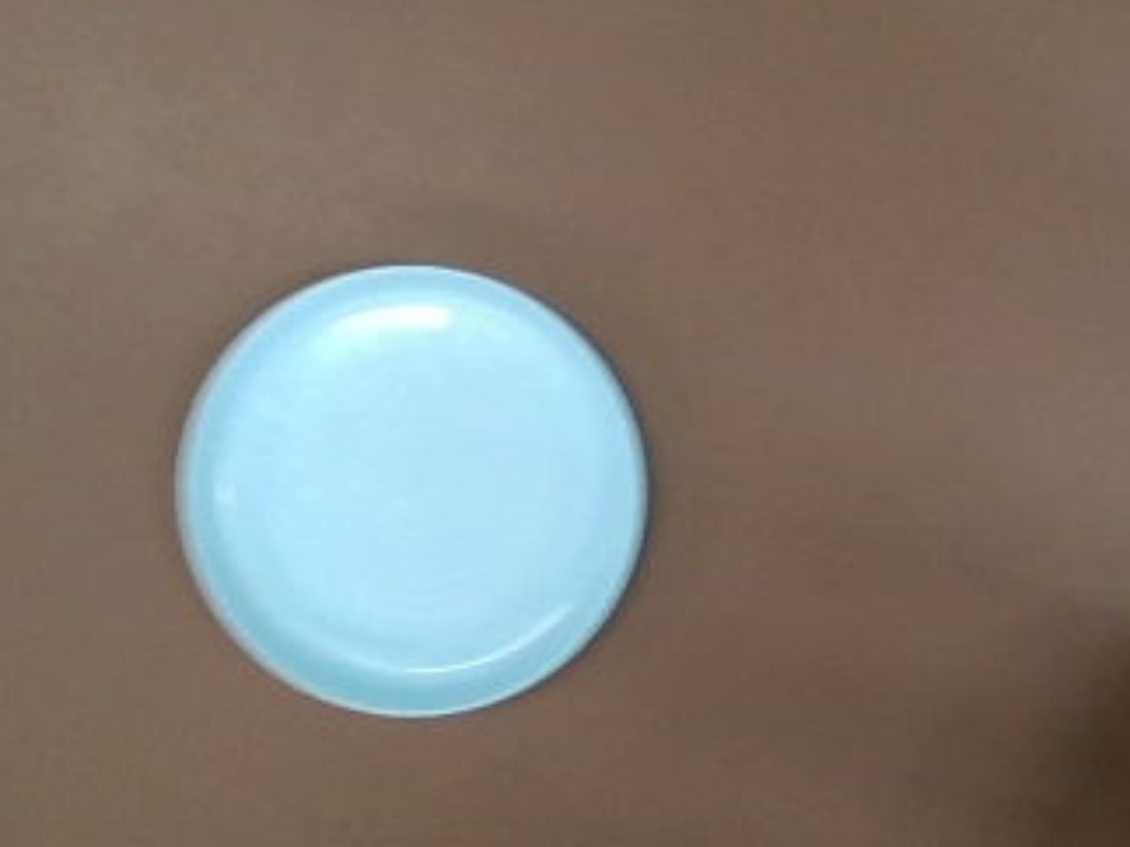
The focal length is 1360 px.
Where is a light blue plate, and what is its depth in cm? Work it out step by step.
Location: (414, 453)
Opposite edges: (180, 491), (645, 491)
Size in the image = 645 − 180 = 465 px
Actual size ≈ 18.9 cm
Distance from the camera = focal length × actual size ÷ size in the image = 1360 × 18.9 ÷ 465 = 55.3 cm
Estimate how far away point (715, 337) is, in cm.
58.2
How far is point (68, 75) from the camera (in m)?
0.547
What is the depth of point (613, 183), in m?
0.573
